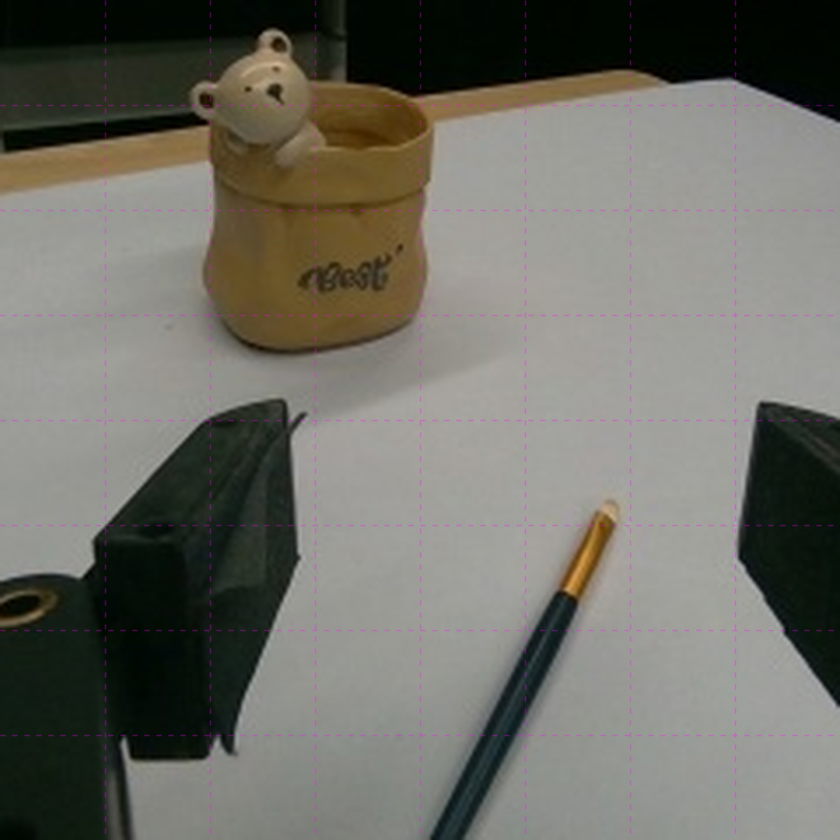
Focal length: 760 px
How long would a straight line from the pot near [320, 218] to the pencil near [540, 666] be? Just about 0.16 m.
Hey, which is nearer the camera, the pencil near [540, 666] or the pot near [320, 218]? The nearer one is the pencil.
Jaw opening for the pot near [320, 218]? Approximately 0.07 m.
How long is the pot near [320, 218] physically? 0.10 m end to end.
